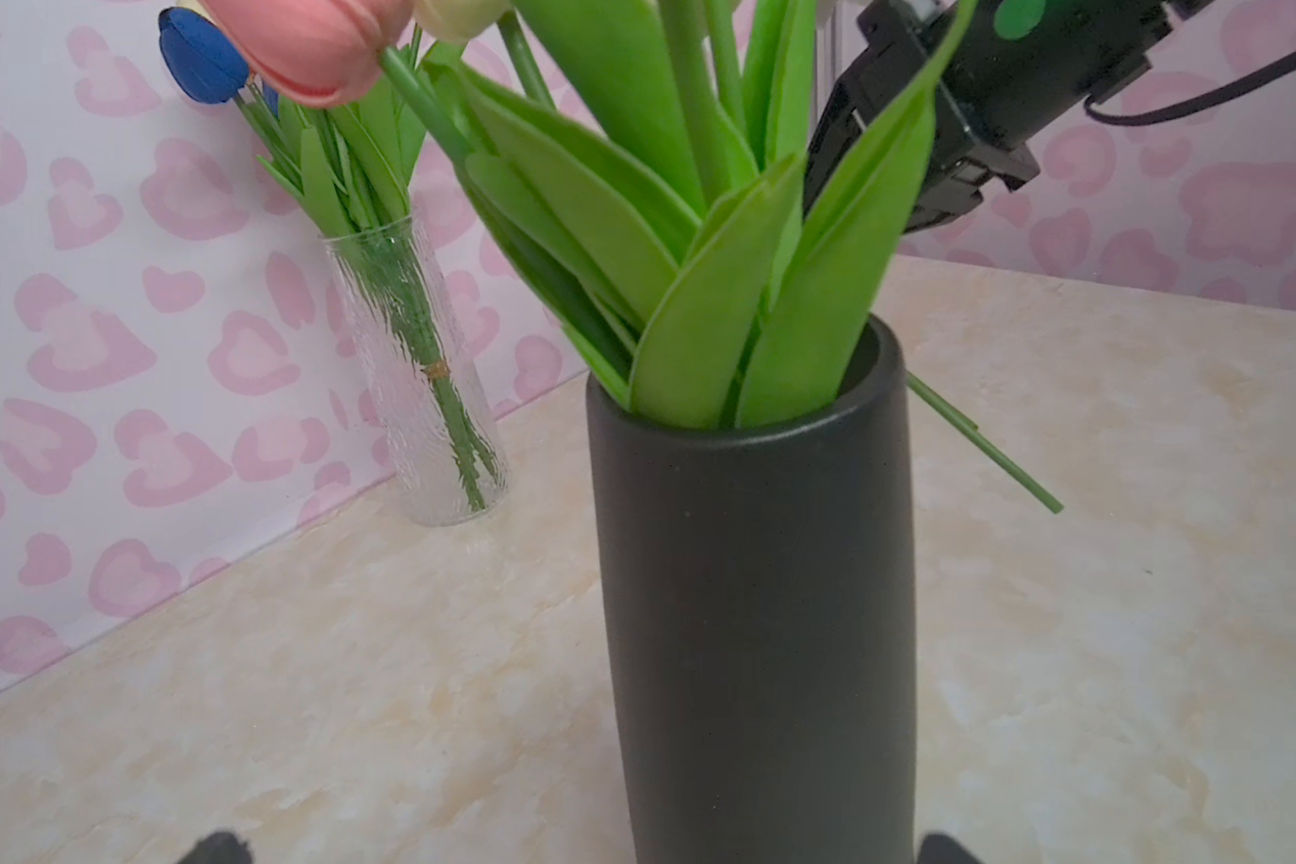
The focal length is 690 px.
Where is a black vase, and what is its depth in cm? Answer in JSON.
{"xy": [750, 525], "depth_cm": 13.4}
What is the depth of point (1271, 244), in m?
0.54
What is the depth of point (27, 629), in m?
0.49
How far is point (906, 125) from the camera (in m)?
0.10
